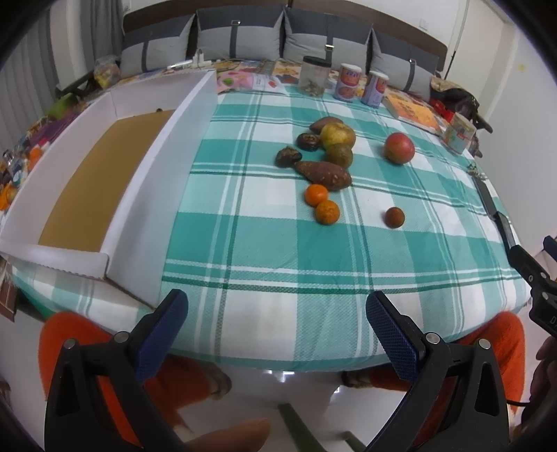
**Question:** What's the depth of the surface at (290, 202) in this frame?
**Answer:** 30.0 cm.

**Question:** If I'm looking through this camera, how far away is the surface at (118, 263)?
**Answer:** 13.5 cm.

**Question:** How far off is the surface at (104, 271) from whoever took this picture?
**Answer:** 11.8 cm.

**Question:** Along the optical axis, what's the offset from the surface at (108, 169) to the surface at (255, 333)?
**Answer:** -11.0 cm.

